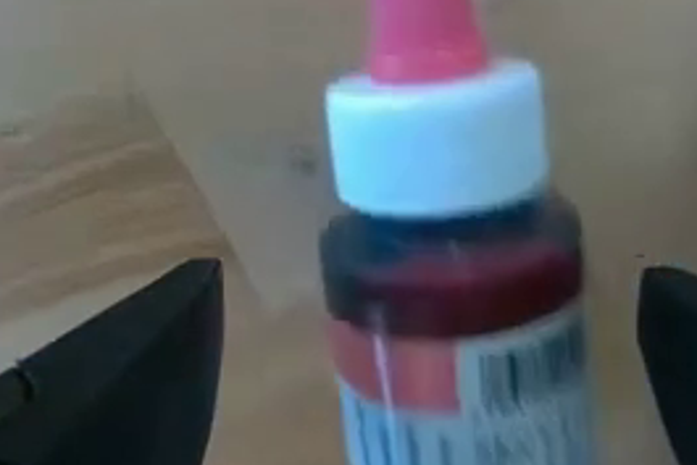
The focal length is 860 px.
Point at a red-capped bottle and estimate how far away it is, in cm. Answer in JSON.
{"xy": [451, 250], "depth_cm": 9.9}
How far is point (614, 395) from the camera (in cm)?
14.1
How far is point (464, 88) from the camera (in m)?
0.10
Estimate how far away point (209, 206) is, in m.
0.13
